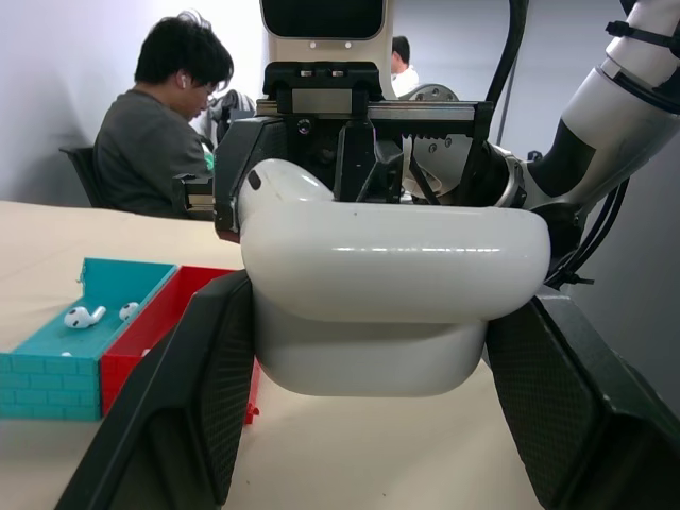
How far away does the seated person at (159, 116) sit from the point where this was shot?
92.3 cm

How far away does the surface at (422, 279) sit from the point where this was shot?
6.5 cm

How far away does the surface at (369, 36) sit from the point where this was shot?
14.1 cm

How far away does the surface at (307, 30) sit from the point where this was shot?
13.8 cm

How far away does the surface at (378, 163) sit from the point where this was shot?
12.4 cm

